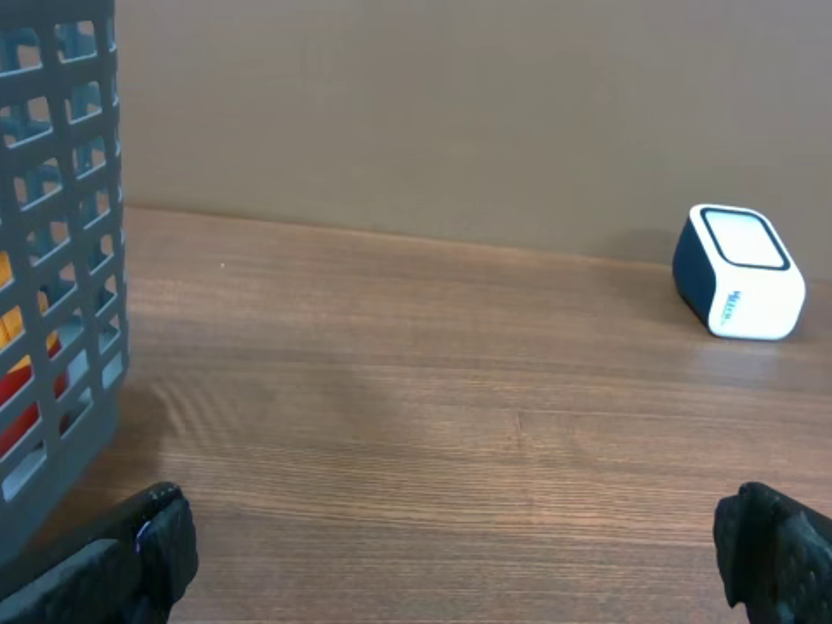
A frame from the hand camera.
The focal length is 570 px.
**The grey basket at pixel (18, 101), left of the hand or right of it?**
Left

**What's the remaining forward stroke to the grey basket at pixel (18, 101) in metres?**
0.133 m

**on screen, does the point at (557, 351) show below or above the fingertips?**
Above

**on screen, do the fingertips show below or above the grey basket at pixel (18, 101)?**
Below

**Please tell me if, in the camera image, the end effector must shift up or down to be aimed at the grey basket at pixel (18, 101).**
Up

